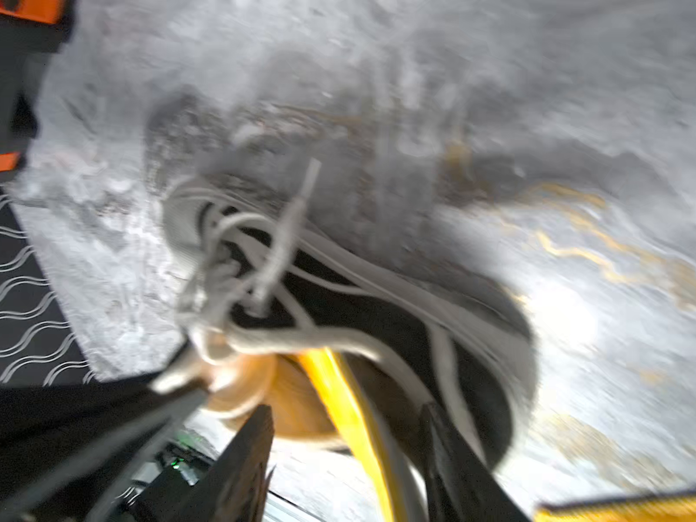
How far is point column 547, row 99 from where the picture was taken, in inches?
about 4.6 inches
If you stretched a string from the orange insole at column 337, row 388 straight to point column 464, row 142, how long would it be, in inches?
about 4.6 inches
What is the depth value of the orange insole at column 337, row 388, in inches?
about 4.9 inches
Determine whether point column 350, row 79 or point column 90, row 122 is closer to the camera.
point column 350, row 79
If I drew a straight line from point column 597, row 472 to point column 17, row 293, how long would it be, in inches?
about 28.9 inches
